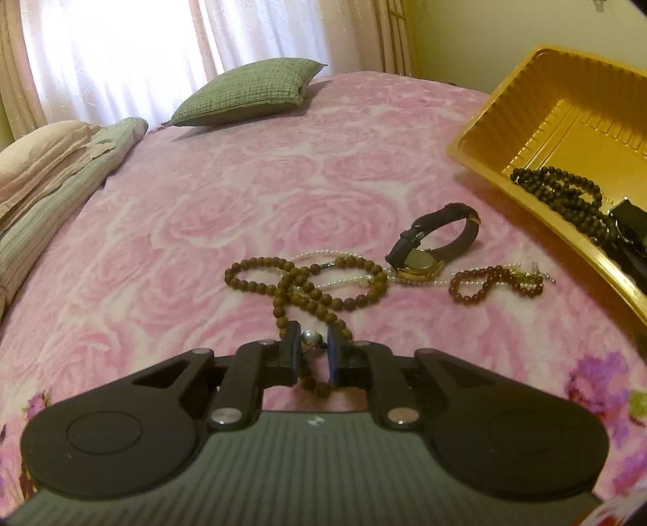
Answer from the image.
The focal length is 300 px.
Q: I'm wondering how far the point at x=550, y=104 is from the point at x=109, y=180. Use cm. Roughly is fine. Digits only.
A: 94
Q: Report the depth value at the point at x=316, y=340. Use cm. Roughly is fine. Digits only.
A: 16
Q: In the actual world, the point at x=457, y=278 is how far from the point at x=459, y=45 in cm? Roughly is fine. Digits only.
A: 193
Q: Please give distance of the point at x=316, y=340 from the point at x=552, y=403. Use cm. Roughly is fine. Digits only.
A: 12
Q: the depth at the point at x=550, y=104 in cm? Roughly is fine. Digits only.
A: 24
